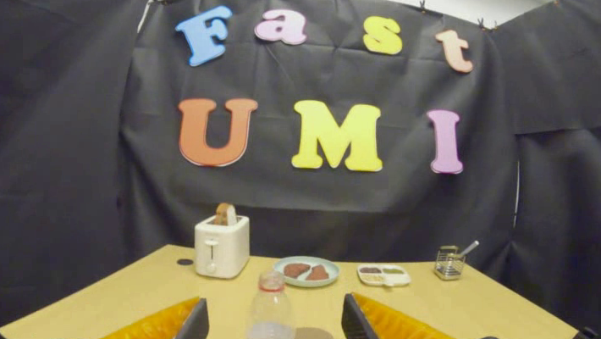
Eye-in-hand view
The camera sees the white toaster @ (222, 245) at a depth of 66.8 cm.
From where the picture was taken, the plate @ (307, 271) is about 73.2 cm away.
Point (252, 219) lies at roughly 96.4 cm from the camera.
Point (153, 103) is at a depth of 99.6 cm.
Along the camera's viewing axis, the small dark disc @ (185, 261) is 73.0 cm out.
In the depth comparison of the white dish @ (384, 274) and point (172, 207), the closer one is the white dish @ (384, 274).
Measured point to point, the white toaster @ (222, 245) and the white dish @ (384, 274) are 48.5 cm apart.
Point (90, 246) sits 77.4 cm from the camera.
